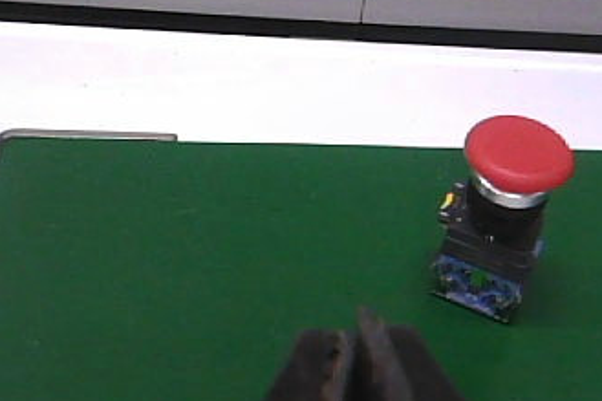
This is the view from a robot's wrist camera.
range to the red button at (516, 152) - 31.8 centimeters
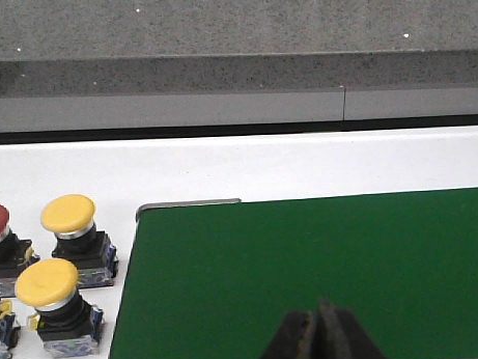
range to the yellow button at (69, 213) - 37.5 centimeters
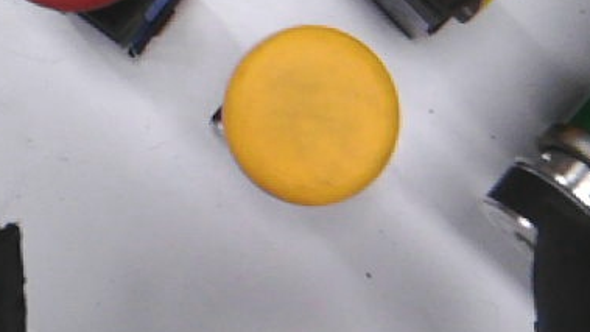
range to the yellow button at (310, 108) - 16.1 centimeters
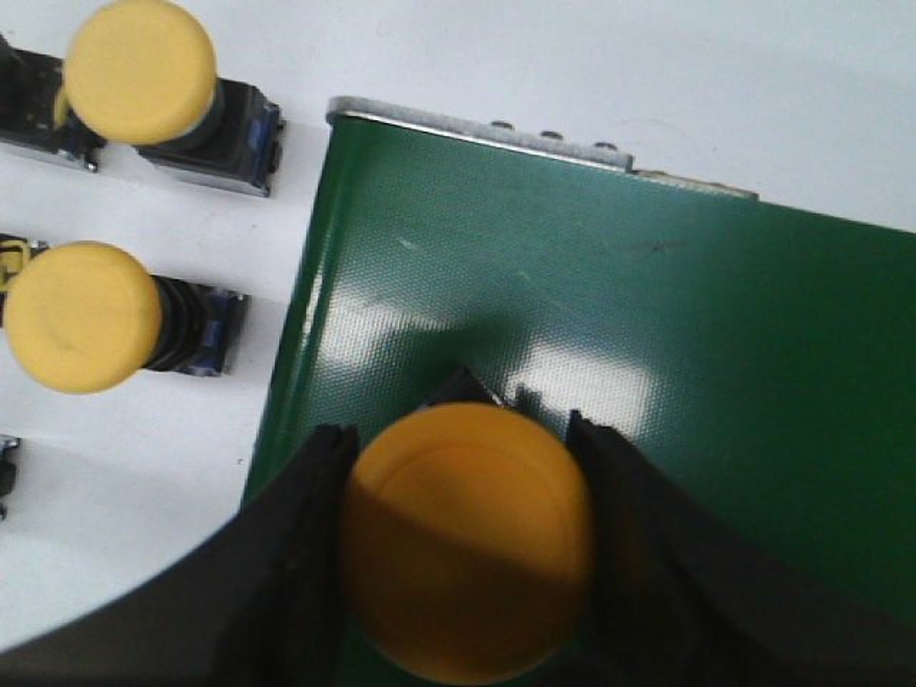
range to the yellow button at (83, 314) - 17.3 centimeters
